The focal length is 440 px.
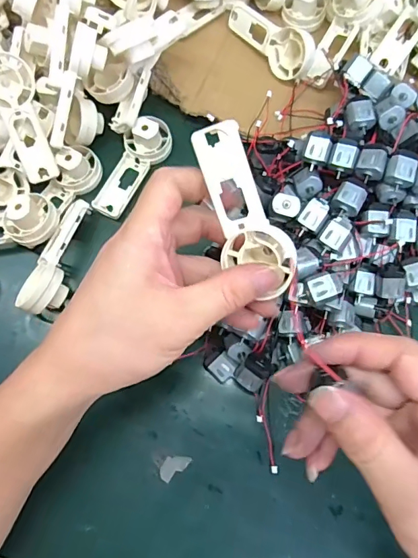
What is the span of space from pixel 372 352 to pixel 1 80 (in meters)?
0.333

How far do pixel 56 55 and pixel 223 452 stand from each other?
31.6 cm

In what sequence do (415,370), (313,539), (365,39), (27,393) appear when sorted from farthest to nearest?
(365,39), (313,539), (27,393), (415,370)

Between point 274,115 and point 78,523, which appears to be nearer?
point 78,523

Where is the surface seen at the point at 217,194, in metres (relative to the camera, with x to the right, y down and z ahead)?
(0.004, -0.044, 0.226)

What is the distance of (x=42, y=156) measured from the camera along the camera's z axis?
13.64 inches

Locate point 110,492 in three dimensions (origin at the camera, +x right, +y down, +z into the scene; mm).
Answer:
(-68, 148, 313)

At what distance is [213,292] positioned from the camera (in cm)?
22.3

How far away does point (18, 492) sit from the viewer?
0.257 m

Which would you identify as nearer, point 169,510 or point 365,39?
point 169,510

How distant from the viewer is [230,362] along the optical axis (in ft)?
1.035

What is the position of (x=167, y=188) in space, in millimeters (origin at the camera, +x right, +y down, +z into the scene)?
(-22, -48, 231)

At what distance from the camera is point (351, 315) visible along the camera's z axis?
306mm

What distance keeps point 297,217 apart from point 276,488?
0.188m

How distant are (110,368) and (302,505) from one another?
186 millimetres

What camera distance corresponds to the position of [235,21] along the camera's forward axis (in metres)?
0.390

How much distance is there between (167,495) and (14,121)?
0.295 meters

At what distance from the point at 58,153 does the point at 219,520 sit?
29.7 centimetres

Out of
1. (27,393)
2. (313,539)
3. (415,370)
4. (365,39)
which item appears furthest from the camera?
(365,39)

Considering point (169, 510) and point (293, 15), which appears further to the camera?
point (293, 15)

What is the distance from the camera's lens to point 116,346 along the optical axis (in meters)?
0.210

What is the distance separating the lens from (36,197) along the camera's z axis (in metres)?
0.347

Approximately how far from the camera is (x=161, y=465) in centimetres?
31.5
